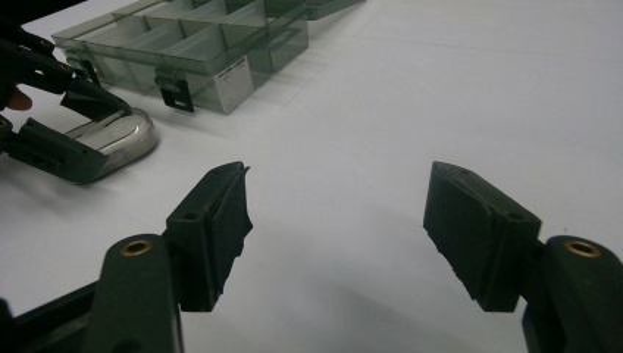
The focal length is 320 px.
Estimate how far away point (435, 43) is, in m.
0.284
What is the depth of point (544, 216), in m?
0.146
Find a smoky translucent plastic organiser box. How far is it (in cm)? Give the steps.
Position in the image: (210, 46)
Edges: (66, 56), (296, 56)
Span in pixels = 296 − 66 = 230 px
Physical span ≈ 19.5 cm
Depth = focal length × physical span ÷ span in pixels = 320 × 19.5 ÷ 230 = 27.1 cm
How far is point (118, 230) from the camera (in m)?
0.167
